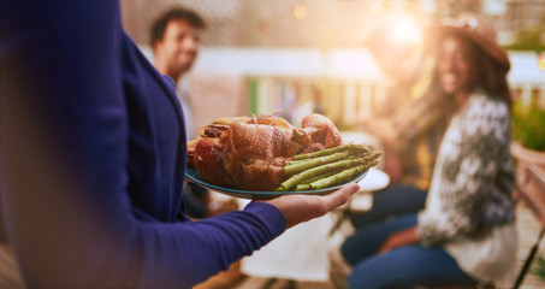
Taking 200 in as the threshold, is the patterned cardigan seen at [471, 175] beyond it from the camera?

no

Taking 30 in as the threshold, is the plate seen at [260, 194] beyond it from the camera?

yes

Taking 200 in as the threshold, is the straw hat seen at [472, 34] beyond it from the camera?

no

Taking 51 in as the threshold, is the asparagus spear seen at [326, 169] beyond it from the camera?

no

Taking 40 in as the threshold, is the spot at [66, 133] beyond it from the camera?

no

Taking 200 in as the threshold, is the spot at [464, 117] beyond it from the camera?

no

